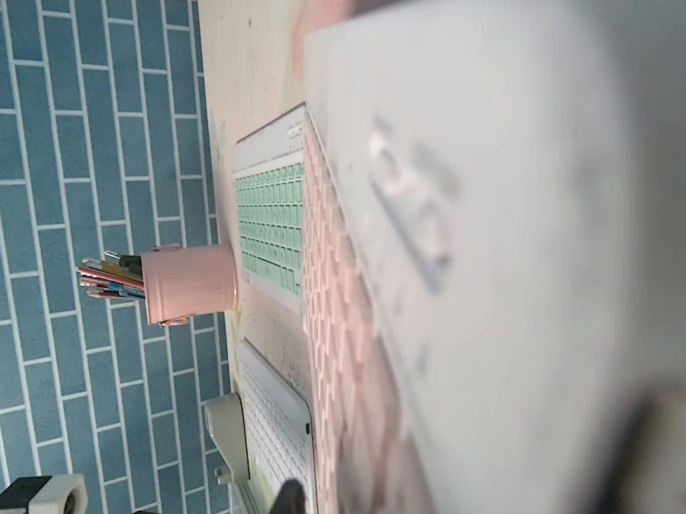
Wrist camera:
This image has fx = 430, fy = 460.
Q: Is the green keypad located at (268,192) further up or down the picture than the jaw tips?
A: The green keypad located at (268,192) is further up in the picture.
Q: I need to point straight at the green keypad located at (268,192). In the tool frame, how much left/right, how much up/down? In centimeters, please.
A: The sideways and vertical offset from the gripper's axis to the green keypad located at (268,192) is 6.4 centimeters to the left and 4.3 centimeters down.
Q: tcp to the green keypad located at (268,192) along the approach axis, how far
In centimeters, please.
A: Roughly 31.3 centimeters.
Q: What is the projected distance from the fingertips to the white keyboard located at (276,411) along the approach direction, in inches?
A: Approximately 10.8 inches.
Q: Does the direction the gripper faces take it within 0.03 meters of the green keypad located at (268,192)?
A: No.
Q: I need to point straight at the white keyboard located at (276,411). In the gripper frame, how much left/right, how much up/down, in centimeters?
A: You'd move 6.4 centimeters to the left and 25.6 centimeters down.
